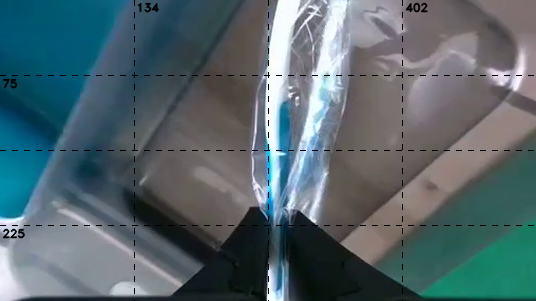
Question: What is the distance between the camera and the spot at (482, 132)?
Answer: about 16.5 cm

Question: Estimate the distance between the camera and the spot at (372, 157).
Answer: about 17.6 cm

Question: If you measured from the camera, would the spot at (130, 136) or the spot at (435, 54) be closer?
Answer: the spot at (435, 54)

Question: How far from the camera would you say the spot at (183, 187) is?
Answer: about 19.7 cm

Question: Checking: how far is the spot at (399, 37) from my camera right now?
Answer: about 15.3 cm

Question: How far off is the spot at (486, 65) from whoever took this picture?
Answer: about 15.4 cm

